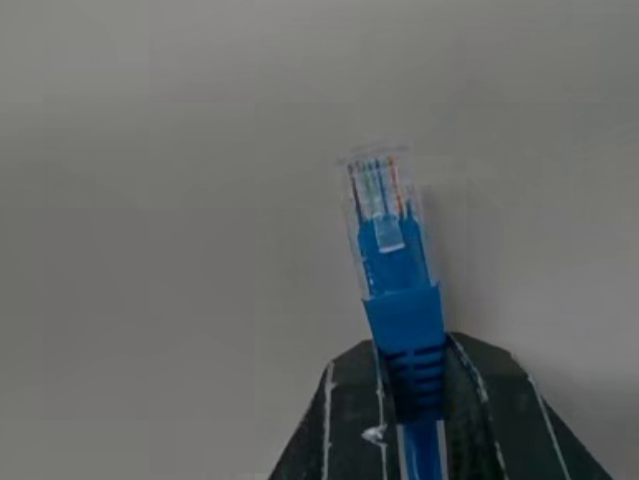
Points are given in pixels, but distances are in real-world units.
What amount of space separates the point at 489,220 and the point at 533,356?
0.95 inches

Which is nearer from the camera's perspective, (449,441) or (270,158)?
(449,441)

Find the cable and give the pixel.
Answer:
[394, 280]

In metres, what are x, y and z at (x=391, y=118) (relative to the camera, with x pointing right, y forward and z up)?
(0.012, 0.111, 0.020)

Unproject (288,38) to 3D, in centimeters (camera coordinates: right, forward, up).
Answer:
(-0.5, 11.4, 3.4)

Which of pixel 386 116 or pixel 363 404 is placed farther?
pixel 386 116

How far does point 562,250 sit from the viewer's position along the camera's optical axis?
10.9 centimetres

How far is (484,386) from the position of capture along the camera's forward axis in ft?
0.249

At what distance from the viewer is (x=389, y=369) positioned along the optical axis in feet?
0.296

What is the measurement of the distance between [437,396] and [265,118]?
55 millimetres

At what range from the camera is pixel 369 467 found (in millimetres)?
65

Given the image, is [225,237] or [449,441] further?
[225,237]

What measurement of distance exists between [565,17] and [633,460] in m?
0.076

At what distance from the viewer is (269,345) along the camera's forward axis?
108 mm

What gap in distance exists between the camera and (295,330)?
0.108 metres

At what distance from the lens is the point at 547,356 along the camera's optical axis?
0.107 metres

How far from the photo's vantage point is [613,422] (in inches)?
4.14

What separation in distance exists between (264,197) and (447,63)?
3.8cm
